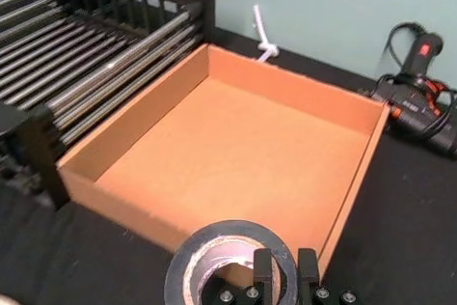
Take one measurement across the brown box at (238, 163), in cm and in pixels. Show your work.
Physical size ≈ 20.0 cm
Edges: (109, 119), (352, 202)
Size in the image = √((352 − 109)² + (202 − 119)²) = 257 px
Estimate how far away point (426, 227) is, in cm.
30.1
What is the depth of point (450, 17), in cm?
38.1
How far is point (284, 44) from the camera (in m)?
0.49
